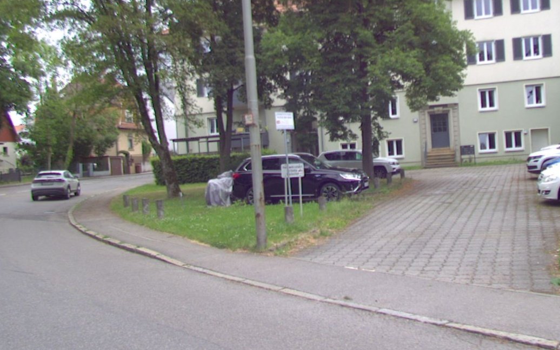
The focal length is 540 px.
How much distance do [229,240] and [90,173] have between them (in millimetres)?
49416

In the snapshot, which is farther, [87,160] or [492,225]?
[87,160]

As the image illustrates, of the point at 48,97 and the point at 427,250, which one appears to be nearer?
the point at 427,250

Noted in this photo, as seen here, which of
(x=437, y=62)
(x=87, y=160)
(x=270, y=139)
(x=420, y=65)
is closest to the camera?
(x=420, y=65)

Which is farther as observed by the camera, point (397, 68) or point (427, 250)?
point (397, 68)

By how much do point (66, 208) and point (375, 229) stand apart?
17.3m

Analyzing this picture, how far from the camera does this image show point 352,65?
2017 centimetres

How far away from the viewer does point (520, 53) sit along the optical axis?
32.9 metres

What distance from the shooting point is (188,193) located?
25783mm

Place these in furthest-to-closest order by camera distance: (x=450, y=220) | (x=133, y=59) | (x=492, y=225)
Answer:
(x=133, y=59), (x=450, y=220), (x=492, y=225)

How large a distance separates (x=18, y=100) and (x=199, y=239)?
32.9 meters

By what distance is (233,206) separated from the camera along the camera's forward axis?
18363mm

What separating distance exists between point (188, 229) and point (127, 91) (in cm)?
1237

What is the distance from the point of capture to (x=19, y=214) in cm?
2209

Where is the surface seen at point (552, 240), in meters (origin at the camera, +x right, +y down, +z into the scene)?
(4.59, 1.07, 8.71)

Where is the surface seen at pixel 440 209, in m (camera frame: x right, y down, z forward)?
(4.19, 0.88, 13.70)

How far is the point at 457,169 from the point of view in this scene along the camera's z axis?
31110 millimetres

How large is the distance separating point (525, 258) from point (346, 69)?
13.7 meters

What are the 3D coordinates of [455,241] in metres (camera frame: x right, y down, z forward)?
(3.17, 1.16, 9.47)

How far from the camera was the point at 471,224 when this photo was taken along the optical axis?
10935mm

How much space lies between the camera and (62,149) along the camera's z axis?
56.4 metres

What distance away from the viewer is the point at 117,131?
56469 millimetres

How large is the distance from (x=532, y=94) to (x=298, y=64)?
18.5 m
